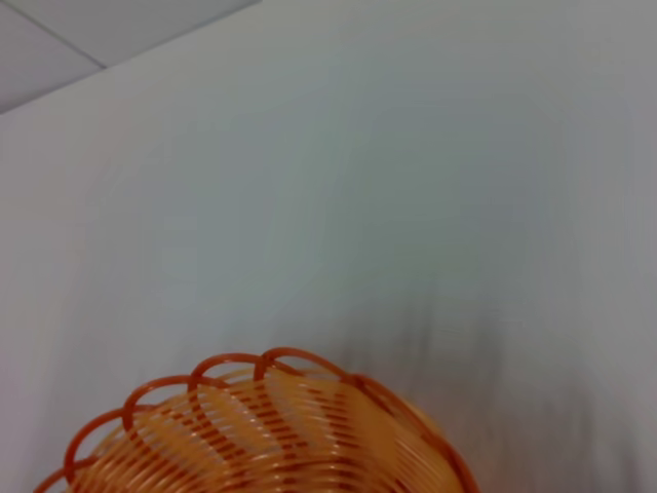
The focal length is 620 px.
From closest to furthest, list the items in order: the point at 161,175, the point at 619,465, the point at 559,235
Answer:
the point at 619,465
the point at 559,235
the point at 161,175

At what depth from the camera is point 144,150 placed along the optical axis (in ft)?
1.391

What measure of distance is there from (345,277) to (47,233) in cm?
28.0

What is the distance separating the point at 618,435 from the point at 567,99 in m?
0.130

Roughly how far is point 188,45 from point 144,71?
0.047 m

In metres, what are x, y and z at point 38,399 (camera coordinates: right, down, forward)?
(-0.187, 0.096, 0.396)

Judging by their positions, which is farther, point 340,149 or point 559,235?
point 340,149

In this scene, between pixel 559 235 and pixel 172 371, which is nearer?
pixel 559 235

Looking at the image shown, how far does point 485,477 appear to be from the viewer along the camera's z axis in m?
0.219

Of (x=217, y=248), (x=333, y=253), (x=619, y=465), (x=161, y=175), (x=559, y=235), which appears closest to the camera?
(x=619, y=465)

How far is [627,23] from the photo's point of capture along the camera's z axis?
24.8cm

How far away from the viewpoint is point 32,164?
516 mm

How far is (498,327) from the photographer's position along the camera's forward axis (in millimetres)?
235

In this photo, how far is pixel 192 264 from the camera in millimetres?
353

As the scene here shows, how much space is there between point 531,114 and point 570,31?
39mm

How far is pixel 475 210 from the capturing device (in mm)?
258

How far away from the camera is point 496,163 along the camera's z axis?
0.854 ft

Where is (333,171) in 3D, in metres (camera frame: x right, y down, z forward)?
(-0.001, -0.039, 0.314)

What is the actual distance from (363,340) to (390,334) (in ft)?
0.043

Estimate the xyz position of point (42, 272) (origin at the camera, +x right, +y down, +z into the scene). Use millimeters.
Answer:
(-208, 18, 447)

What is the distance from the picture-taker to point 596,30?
10.02 inches

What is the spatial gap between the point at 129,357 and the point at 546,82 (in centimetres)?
26.2

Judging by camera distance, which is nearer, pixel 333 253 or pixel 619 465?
pixel 619 465
